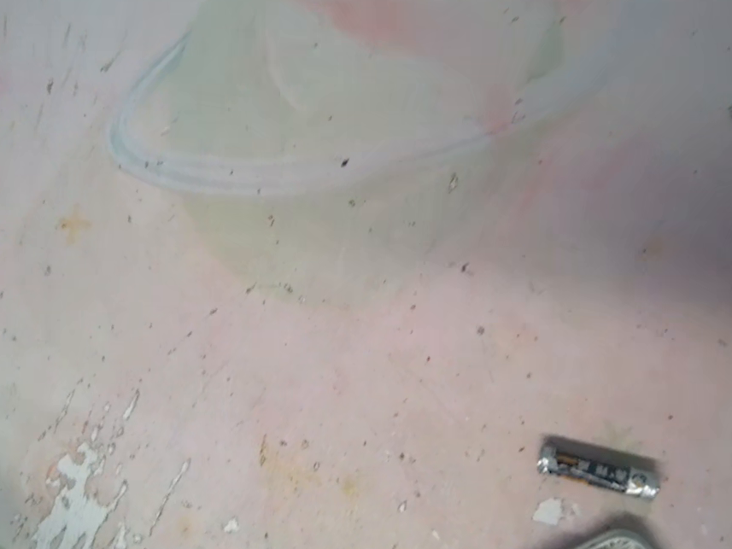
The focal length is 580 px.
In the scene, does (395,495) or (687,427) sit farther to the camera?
(395,495)

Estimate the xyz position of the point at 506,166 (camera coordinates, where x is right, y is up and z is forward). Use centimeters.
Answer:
(6.0, 4.2, 25.9)

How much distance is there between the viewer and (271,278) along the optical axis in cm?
28.5

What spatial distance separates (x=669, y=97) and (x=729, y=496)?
0.146 meters

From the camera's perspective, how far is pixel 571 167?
25.0 centimetres

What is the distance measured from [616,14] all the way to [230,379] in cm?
22.8

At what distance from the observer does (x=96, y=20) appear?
0.352 meters

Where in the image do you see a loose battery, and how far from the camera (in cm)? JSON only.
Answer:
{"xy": [599, 467], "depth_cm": 21.7}

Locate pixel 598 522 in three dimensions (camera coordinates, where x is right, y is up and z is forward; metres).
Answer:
(0.091, -0.092, 0.221)

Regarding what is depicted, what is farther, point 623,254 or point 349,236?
point 349,236

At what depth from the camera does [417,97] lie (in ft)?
0.913

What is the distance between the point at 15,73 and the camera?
0.367 m

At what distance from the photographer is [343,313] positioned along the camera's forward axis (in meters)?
0.270

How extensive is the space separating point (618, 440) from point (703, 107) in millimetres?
127

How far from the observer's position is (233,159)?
30.5cm

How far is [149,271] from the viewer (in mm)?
309

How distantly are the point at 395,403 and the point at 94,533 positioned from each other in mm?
180

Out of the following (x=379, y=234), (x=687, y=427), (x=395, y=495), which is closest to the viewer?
(x=687, y=427)
